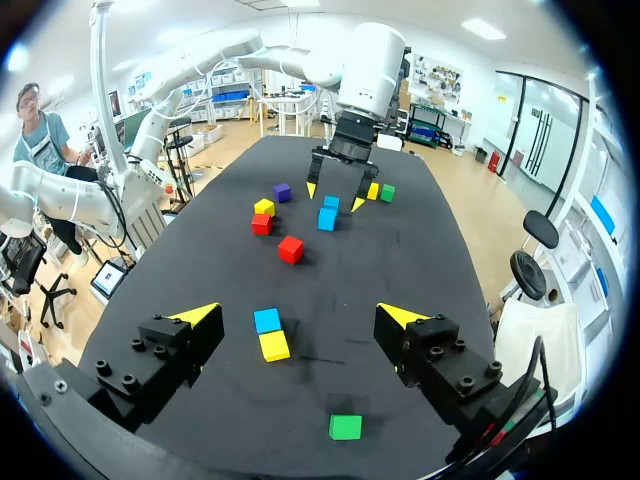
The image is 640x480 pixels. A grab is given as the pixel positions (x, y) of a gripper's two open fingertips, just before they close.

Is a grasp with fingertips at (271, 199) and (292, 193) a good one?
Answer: Yes

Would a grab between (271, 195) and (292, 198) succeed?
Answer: Yes

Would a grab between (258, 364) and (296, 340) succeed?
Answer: Yes

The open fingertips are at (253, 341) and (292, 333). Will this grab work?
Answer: Yes

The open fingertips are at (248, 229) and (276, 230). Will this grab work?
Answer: Yes

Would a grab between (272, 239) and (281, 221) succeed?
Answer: No

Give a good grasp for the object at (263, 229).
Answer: [[249, 227], [276, 229]]

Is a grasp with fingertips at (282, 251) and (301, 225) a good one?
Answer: No

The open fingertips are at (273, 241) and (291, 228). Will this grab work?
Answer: No

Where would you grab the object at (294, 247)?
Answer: [[271, 253], [303, 265]]

